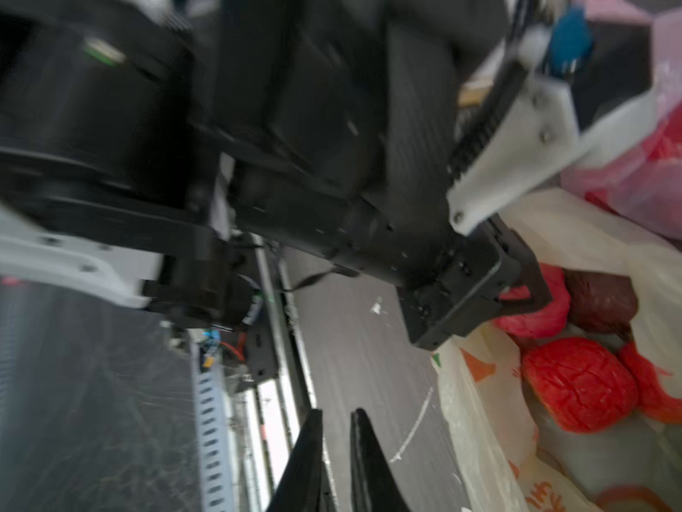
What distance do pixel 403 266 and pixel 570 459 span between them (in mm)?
247

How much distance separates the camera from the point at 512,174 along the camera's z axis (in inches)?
4.84

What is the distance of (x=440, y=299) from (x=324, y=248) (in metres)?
0.07

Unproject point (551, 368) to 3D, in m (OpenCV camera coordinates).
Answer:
(0.168, 0.083, 0.228)

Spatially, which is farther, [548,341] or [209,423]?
[209,423]

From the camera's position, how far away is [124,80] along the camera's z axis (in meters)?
0.08

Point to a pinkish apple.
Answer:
(541, 317)

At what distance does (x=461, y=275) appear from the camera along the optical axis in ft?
0.46

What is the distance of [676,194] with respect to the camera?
0.23 metres

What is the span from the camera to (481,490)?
0.19 meters

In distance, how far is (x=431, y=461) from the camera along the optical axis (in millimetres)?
275

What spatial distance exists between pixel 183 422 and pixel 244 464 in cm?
10.0

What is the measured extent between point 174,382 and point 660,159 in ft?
1.83

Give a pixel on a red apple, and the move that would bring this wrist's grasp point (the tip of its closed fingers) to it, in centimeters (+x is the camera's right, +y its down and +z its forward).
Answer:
[580,389], offset (17.8, 4.2, 11.7)

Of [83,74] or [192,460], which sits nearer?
[83,74]

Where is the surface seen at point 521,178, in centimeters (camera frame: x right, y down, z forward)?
(7.6, -3.0, 12.1)

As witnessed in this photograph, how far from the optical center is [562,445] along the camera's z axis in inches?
9.78

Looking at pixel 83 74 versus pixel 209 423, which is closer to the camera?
pixel 83 74

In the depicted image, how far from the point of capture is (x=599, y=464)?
0.24 metres
